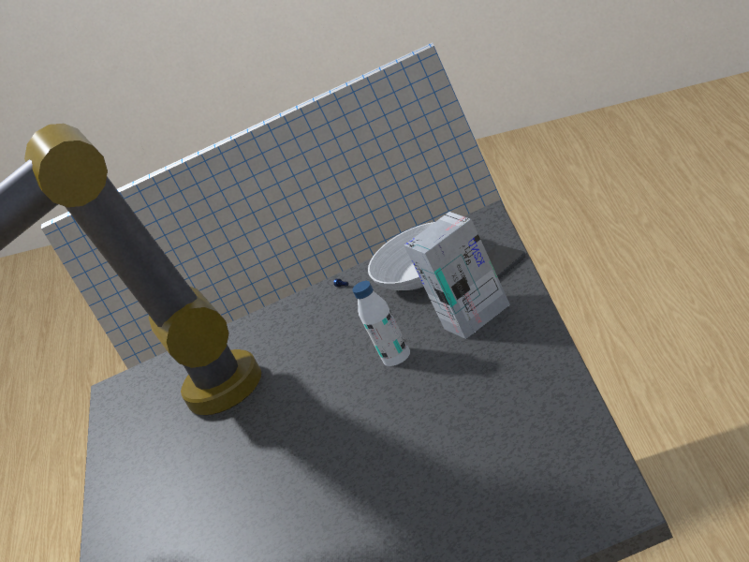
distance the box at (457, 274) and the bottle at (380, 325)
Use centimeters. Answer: 14
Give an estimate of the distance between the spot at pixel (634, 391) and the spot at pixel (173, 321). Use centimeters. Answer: 154
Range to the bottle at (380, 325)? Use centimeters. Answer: 235
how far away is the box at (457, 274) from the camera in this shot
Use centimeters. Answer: 232
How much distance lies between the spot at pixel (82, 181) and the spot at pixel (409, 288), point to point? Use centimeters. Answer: 58
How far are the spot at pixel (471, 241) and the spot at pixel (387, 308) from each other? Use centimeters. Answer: 17
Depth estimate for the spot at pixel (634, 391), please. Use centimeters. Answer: 361
